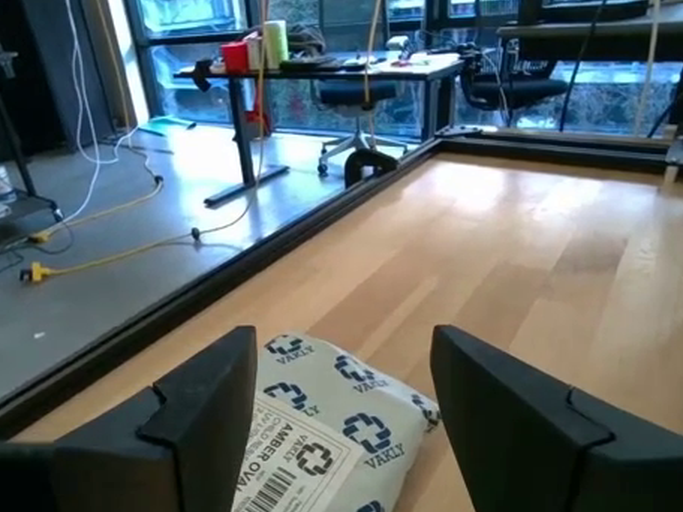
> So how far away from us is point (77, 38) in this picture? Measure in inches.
Around 162.3 inches.
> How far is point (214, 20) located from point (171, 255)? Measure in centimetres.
Around 287.6 centimetres.
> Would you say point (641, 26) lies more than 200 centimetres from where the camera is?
No.
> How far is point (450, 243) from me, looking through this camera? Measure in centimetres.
Around 53.3 centimetres.
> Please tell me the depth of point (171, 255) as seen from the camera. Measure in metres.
Around 2.560 metres.
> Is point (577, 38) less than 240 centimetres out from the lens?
Yes.
